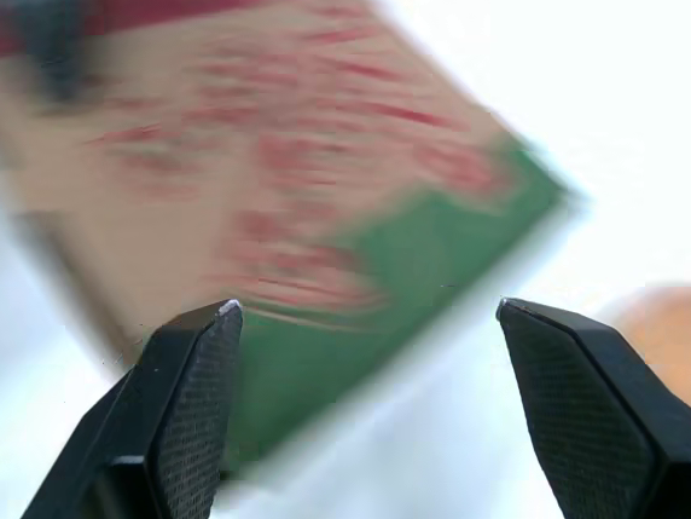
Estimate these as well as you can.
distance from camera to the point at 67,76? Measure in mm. 147 mm
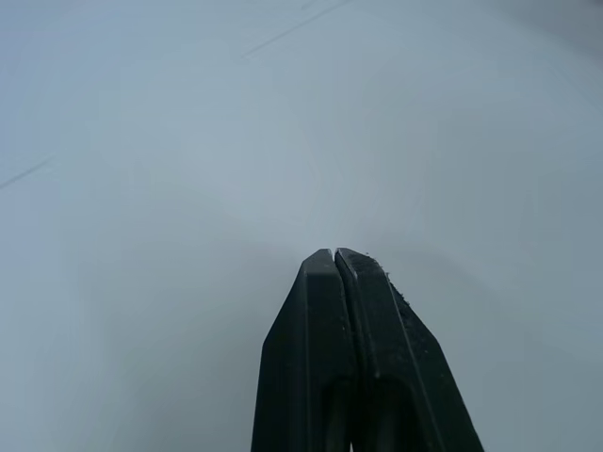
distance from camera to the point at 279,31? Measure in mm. 198 mm
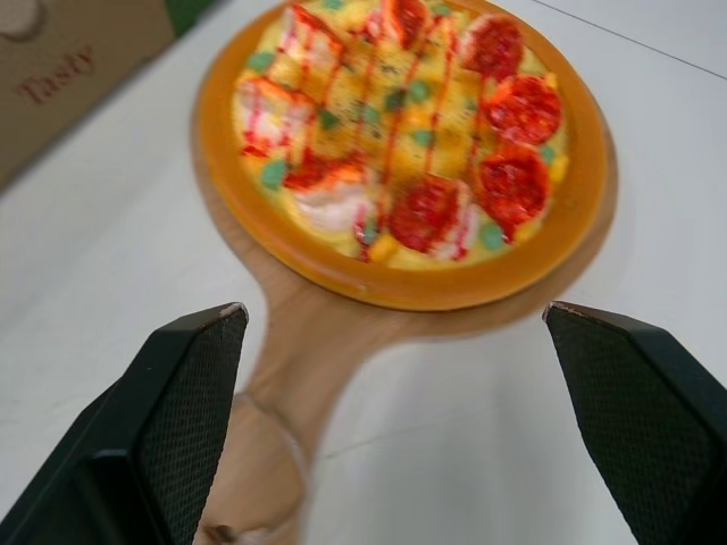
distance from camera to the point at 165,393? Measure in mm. 63 mm
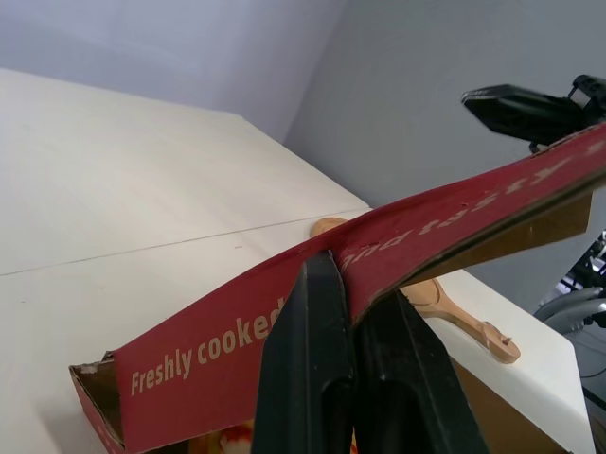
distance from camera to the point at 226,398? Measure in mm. 111 mm
